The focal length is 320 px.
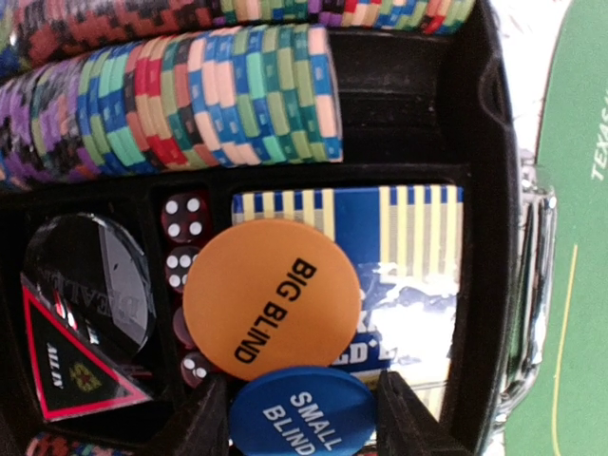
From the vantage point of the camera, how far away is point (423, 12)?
0.256ft

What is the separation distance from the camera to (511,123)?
78mm

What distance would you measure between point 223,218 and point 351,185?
0.123 ft

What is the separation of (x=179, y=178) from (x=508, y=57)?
0.144 m

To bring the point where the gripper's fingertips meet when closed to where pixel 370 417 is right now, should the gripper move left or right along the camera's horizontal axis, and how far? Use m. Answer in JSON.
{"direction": "right", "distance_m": 0.018}

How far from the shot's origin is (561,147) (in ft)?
0.375

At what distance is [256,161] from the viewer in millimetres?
82

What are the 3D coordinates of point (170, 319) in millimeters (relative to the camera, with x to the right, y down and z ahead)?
(-42, 31, 95)

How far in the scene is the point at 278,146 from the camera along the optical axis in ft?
0.251

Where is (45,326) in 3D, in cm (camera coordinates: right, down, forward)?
(-9.3, 3.7, 8.7)

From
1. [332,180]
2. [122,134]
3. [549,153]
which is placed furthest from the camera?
[549,153]

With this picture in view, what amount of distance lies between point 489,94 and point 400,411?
0.092m

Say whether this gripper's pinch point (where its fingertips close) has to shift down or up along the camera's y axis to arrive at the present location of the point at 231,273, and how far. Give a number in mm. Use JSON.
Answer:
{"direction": "up", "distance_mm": 39}

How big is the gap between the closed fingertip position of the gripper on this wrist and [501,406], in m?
0.081

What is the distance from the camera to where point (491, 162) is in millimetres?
81

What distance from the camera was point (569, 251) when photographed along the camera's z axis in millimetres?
118

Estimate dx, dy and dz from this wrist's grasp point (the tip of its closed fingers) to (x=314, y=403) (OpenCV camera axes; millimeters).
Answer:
(3, -1, -11)

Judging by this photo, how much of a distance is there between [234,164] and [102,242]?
0.058 metres

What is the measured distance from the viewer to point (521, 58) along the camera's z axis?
0.367 ft

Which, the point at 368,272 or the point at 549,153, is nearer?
the point at 368,272

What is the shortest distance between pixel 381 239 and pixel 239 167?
4.4 cm

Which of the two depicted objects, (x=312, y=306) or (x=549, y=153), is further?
(x=549, y=153)

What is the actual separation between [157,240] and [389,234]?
0.224 ft

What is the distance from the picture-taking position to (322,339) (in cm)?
8.5

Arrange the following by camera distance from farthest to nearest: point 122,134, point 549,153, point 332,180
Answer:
point 549,153, point 332,180, point 122,134

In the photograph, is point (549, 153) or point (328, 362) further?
point (549, 153)

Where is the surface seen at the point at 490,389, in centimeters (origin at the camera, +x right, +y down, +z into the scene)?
(6.0, 5.3, 8.2)
